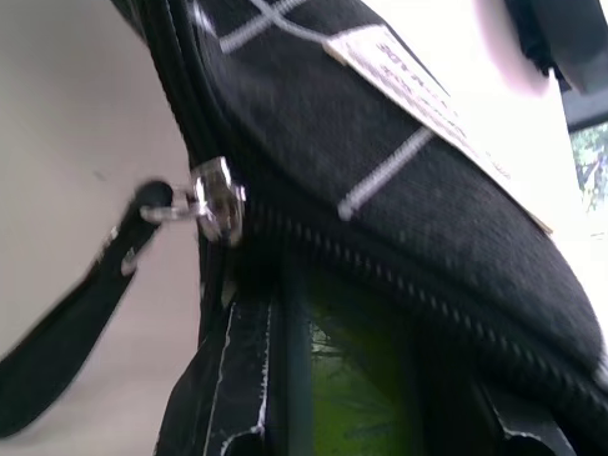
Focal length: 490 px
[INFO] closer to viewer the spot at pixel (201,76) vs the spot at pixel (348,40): the spot at pixel (201,76)
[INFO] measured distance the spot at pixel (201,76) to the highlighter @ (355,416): 0.059 meters
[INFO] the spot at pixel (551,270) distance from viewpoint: 0.077 meters
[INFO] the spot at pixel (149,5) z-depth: 0.078 meters
